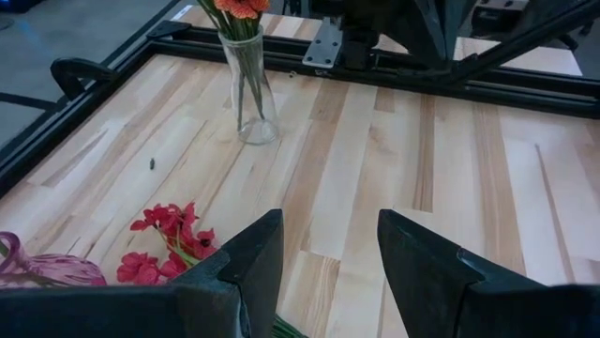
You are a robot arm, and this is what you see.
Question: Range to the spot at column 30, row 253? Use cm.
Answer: approximately 31.7 cm

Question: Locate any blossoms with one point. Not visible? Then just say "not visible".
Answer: column 169, row 246

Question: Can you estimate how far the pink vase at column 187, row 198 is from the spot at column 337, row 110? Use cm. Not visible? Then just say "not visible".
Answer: not visible

